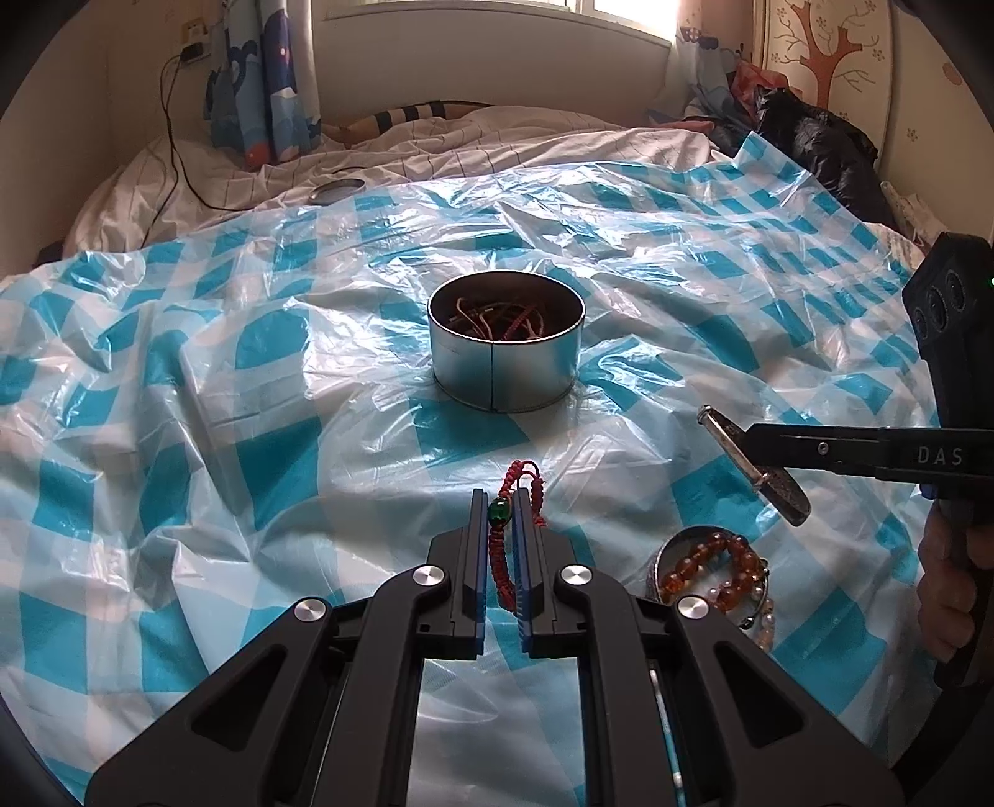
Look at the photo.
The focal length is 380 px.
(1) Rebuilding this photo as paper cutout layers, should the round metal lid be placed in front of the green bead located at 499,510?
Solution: no
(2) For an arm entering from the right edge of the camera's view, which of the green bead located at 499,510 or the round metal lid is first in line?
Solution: the green bead
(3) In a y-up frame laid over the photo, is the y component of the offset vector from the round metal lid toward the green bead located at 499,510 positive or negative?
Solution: negative
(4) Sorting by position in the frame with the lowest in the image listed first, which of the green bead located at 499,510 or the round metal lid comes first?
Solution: the green bead
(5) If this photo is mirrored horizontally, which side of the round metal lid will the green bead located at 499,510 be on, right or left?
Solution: left
